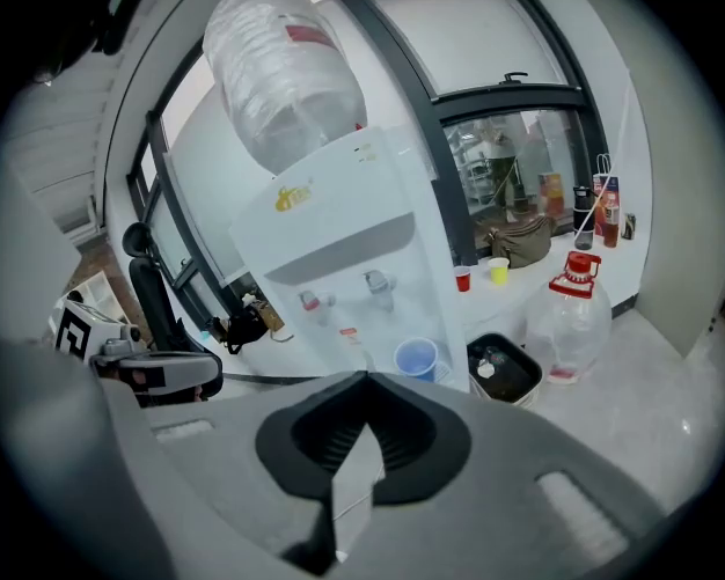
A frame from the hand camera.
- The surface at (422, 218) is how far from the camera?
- About 18.2 cm.
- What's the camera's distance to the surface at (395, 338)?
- About 31.4 cm.
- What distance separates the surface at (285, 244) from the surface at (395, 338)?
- About 24.2 cm.
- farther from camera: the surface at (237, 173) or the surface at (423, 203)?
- The surface at (237, 173).
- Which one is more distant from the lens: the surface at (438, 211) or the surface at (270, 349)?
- The surface at (270, 349).
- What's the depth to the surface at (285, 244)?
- About 22.8 cm.
